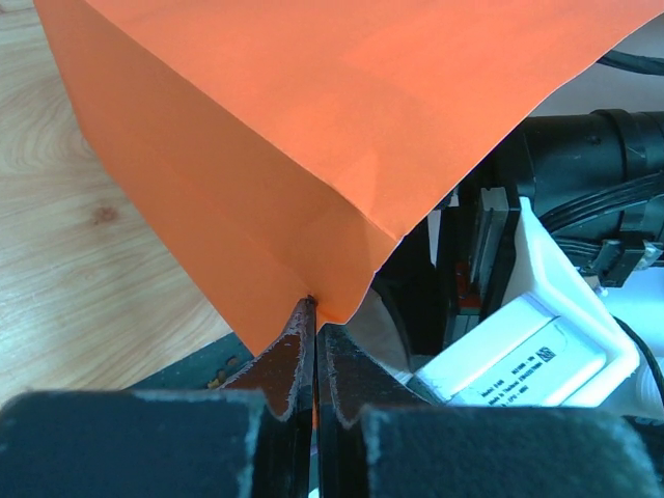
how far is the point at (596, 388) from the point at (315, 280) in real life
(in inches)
3.0 in
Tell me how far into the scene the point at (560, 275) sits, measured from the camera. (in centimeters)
12.0 cm
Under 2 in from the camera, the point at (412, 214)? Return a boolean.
false
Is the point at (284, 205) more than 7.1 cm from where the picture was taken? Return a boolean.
true
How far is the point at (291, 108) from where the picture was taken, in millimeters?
123 mm
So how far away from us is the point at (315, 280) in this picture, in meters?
0.133 m
